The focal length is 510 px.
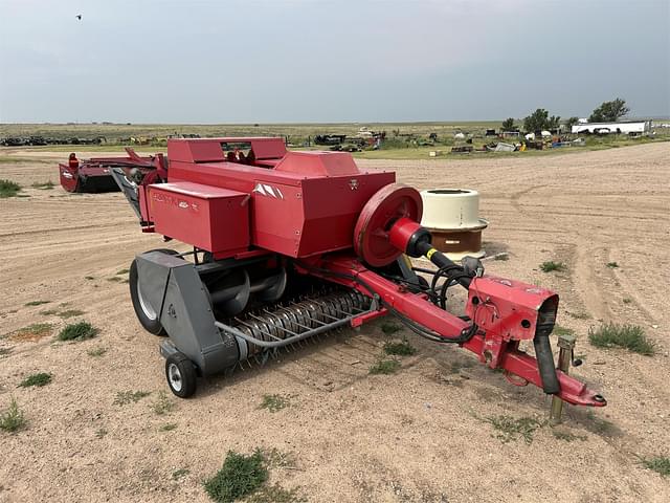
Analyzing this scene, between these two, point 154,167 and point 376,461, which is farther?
point 154,167

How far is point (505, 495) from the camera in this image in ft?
10.1

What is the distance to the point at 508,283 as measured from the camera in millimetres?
3531

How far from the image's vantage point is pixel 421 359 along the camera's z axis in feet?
16.0

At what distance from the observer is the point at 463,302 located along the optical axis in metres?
6.48

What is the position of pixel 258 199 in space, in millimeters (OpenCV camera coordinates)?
(-673, -453, 4465)

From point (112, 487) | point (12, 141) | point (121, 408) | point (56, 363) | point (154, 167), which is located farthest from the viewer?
point (12, 141)

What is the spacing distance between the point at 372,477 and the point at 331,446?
1.37ft

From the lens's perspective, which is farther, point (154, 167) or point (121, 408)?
point (154, 167)

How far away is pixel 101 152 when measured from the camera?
125 ft

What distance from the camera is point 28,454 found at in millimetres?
3580

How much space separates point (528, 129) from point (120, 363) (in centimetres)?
7162

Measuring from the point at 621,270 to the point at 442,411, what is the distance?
16.5ft

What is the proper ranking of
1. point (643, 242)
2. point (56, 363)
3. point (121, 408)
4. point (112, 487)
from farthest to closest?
1. point (643, 242)
2. point (56, 363)
3. point (121, 408)
4. point (112, 487)

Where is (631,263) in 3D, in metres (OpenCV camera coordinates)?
(4.61, 0.19, 7.93)

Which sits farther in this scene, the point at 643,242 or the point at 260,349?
the point at 643,242

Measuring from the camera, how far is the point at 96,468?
343 cm

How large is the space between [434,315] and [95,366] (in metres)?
3.23

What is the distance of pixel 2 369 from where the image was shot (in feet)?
15.8

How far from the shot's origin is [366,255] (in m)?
4.59

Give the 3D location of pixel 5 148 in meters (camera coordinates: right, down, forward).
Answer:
(-31.49, -9.86, 48.84)

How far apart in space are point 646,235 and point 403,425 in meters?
8.27

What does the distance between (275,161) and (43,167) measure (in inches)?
969
